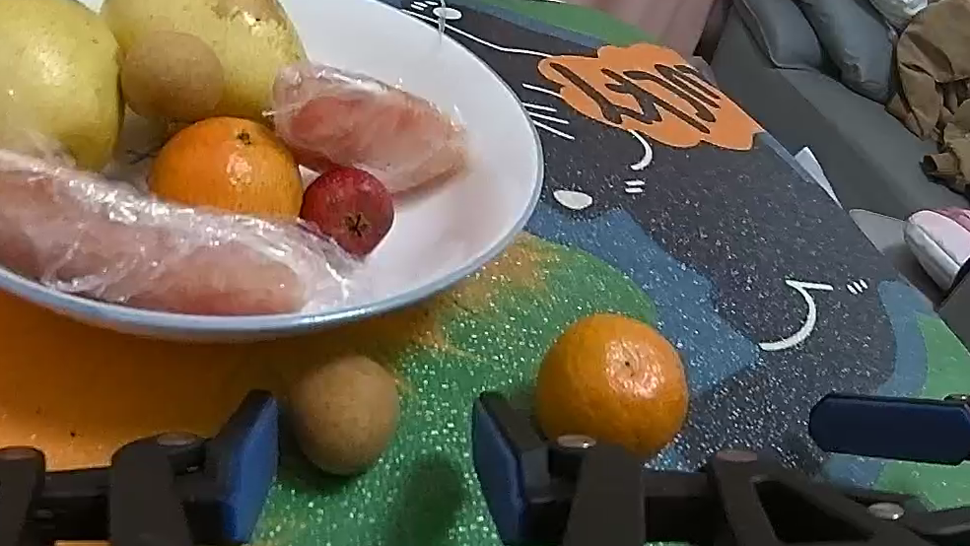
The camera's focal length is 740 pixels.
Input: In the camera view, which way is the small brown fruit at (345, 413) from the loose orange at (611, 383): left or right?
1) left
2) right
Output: 1
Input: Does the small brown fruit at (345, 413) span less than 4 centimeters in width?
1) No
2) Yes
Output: 2
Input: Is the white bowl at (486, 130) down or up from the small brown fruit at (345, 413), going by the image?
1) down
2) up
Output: 2
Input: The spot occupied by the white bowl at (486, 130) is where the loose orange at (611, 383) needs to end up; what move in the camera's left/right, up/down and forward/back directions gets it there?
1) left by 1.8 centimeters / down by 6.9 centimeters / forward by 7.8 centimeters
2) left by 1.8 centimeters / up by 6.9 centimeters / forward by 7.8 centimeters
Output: 2
